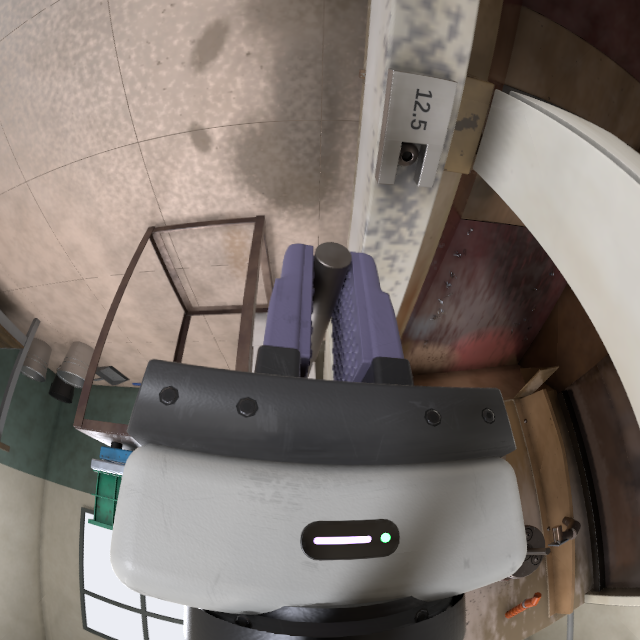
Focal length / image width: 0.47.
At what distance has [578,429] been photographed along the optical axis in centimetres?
55.9

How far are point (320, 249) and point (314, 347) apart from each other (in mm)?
61

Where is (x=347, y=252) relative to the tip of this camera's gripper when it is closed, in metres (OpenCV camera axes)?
(0.009, -0.009, -0.018)

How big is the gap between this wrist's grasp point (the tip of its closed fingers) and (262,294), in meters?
1.315

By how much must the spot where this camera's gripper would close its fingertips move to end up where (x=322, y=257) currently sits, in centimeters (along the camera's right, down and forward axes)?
(-0.1, -0.6, -2.2)

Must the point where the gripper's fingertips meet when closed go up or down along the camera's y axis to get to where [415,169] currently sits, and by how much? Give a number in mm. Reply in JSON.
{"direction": "up", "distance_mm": 62}

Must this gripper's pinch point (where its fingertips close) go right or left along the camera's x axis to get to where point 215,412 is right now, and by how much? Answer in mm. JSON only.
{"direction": "left", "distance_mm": 24}

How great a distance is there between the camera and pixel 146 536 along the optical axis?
0.039m

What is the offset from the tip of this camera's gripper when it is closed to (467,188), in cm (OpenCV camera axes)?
(24.1, -20.0, 29.6)

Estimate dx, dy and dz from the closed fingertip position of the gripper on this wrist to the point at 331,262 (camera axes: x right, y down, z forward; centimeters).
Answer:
(0.3, -0.4, -2.3)

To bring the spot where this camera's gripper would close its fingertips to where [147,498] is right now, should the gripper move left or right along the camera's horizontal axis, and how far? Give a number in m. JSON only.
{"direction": "left", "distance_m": 0.034}

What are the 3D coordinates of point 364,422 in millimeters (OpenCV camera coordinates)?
(10, 23, 64)

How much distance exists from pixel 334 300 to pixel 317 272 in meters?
0.018

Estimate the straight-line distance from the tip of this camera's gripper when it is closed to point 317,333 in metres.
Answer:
0.027

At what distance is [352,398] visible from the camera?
67mm

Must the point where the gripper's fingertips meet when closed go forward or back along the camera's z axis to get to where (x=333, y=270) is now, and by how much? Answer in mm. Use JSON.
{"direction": "back", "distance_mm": 22}

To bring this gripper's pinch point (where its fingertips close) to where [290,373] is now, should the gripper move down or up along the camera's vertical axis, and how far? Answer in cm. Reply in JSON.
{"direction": "down", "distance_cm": 3.0}

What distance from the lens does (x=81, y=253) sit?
1076 millimetres

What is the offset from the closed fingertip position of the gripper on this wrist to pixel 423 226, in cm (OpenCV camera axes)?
(6.1, -4.0, 3.9)
